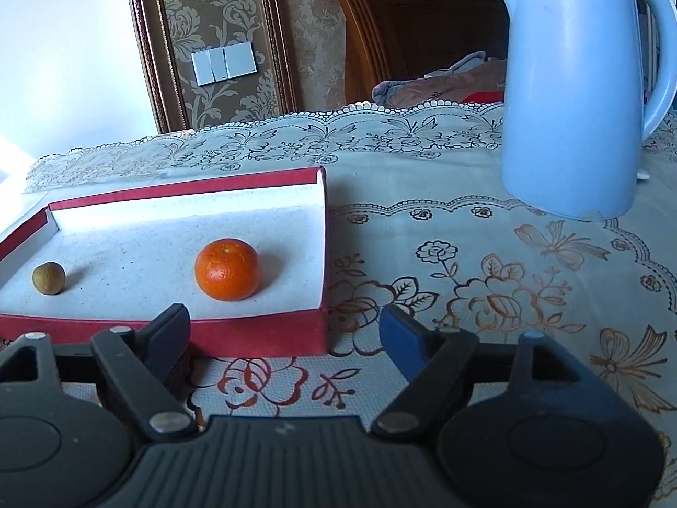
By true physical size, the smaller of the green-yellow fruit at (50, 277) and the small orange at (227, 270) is the green-yellow fruit.
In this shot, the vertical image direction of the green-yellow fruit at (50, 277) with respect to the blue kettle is down.
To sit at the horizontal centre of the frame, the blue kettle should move left.
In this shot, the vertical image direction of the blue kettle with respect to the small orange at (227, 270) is up.
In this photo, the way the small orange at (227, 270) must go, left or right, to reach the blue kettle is right.
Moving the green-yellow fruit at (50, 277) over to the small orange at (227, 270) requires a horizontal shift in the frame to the right.
